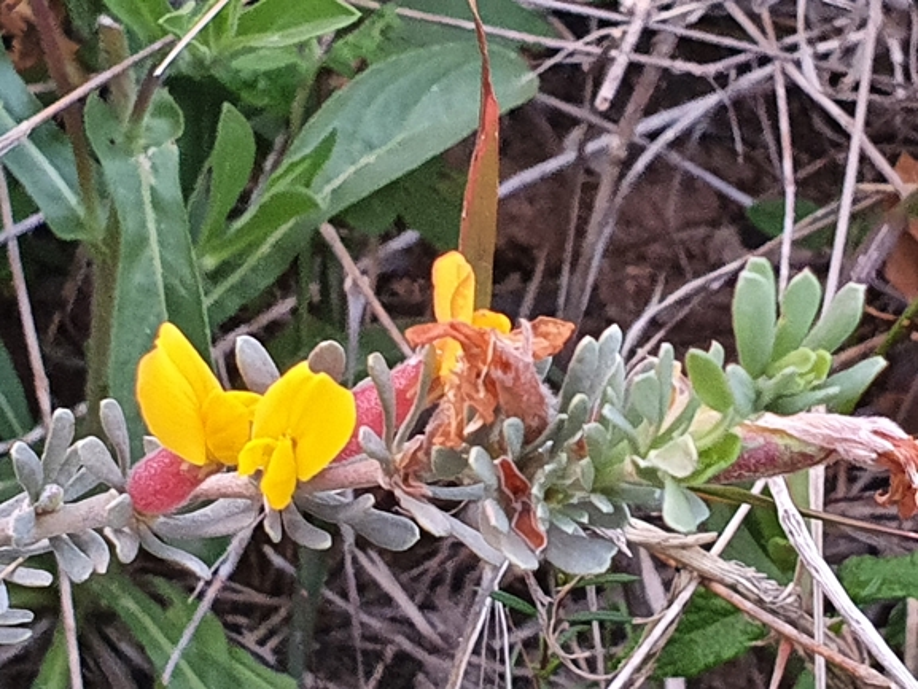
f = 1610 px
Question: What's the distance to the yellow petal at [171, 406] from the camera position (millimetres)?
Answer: Roughly 129 millimetres.

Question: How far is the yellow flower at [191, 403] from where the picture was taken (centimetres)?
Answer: Roughly 13.1 centimetres.

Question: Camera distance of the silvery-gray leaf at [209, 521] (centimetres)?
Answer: Somewhere near 14.9 centimetres.

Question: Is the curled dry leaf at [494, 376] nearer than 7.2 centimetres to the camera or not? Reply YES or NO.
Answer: NO

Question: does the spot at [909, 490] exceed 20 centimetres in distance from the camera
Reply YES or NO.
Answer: NO

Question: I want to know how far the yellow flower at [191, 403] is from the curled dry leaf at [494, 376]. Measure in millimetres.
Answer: About 25 millimetres apart.

